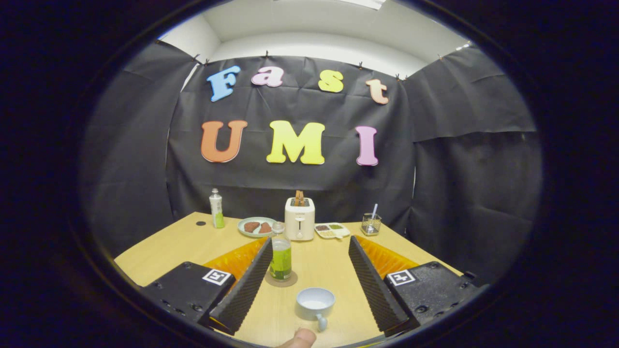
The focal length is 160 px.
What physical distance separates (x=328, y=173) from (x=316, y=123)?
37.1 cm

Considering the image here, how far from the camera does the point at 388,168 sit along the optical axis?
1.005m

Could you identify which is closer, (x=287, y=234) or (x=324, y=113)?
(x=287, y=234)

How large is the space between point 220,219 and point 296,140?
66.3 centimetres

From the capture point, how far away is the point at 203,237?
48.6 cm

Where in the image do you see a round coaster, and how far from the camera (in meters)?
(282,283), 0.321 meters

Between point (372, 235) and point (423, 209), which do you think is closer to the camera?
point (372, 235)

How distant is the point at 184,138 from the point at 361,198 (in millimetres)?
1292

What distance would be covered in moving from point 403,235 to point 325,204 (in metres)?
0.739

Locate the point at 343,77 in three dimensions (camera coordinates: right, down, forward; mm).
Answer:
(229, -885, 951)

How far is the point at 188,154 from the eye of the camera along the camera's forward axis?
76.0 cm

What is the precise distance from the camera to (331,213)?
37.45 inches

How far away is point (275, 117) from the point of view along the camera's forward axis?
2.904ft

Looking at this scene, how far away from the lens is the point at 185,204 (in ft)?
2.524

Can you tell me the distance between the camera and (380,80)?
0.987 metres

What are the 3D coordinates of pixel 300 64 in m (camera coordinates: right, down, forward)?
(-0.108, -1.005, 0.885)

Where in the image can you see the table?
[164,246]

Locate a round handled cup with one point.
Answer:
(315, 303)

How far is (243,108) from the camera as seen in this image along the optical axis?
0.840 m

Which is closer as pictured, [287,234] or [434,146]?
[287,234]
